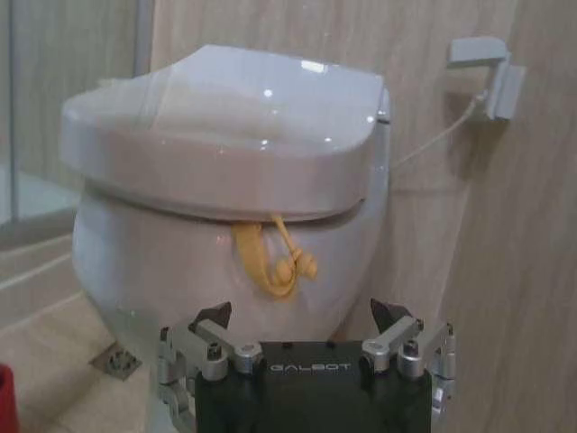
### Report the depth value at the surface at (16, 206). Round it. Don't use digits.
Seventy-two centimetres.

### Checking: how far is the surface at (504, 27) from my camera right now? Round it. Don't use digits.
Sixty-nine centimetres.

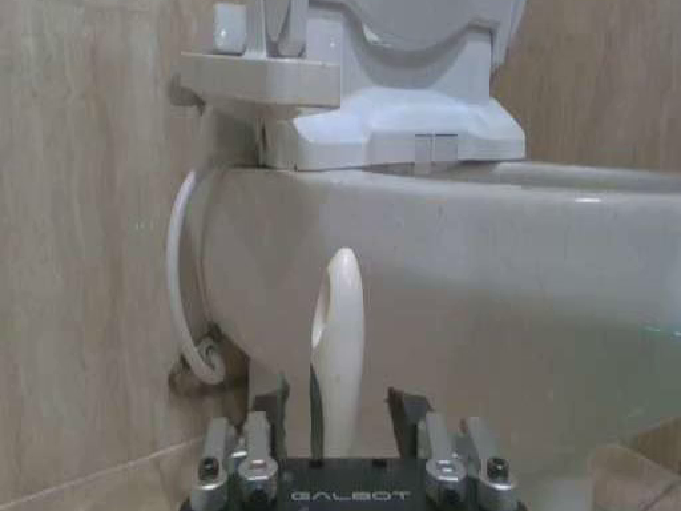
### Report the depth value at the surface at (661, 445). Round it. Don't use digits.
Seventy centimetres.

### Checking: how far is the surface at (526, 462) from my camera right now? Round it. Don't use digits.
Thirty-six centimetres.

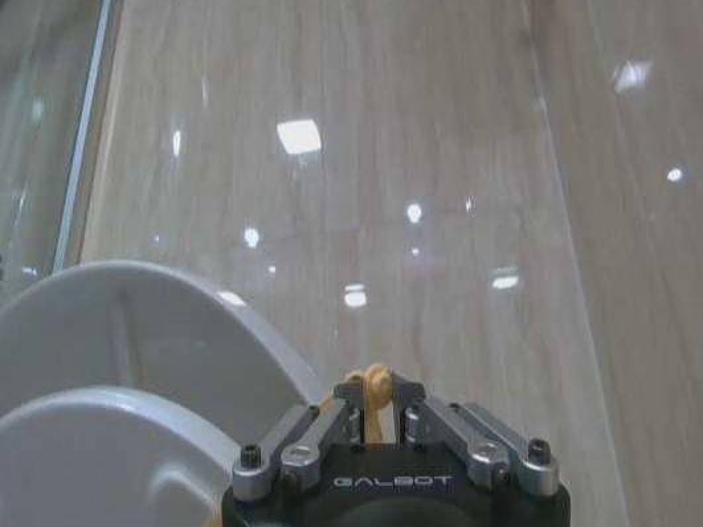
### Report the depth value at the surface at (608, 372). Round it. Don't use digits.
Sixty-six centimetres.

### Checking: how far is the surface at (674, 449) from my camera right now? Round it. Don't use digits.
Fifty centimetres.

